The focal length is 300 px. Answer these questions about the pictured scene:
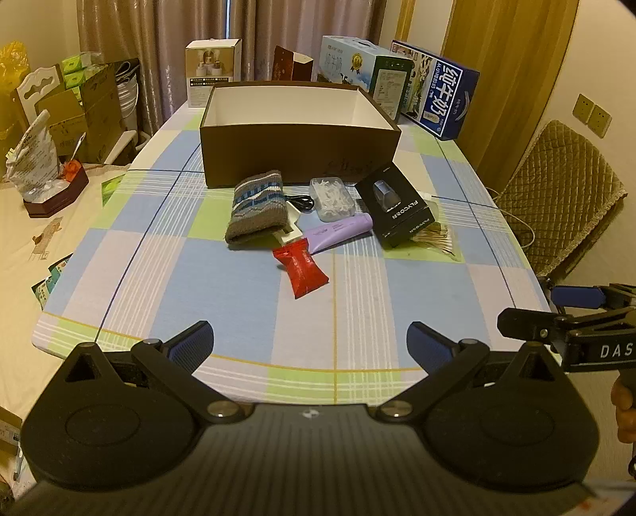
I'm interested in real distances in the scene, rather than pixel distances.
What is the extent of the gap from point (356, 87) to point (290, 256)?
491 millimetres

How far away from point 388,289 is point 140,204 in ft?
1.404

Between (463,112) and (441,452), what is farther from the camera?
(463,112)

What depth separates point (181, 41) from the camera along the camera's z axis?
4.095ft

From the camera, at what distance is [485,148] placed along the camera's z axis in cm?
94.1

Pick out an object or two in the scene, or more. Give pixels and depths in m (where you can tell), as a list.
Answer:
- black cable (300, 203)
- checked tablecloth (199, 278): 0.368 m
- black carton (398, 210): 0.417 m
- red snack packet (302, 270): 0.366 m
- big brown box (298, 155): 0.481 m
- purple tube (338, 234): 0.429 m

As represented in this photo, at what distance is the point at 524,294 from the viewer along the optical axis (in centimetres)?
40.5

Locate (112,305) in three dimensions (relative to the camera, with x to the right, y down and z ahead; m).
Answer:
(-0.256, 0.070, 0.318)

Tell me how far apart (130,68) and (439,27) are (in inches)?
58.82

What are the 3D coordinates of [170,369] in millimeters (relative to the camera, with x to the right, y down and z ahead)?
(-40, 34, 74)

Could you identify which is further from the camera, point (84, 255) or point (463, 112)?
point (463, 112)

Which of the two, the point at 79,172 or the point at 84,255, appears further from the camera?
the point at 79,172

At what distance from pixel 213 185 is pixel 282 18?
1.343 m

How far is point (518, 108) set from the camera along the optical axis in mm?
796

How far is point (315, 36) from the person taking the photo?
1.276 metres

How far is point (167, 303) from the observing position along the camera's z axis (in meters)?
0.336

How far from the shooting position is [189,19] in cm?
115.1

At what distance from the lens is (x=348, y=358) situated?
12.57 inches
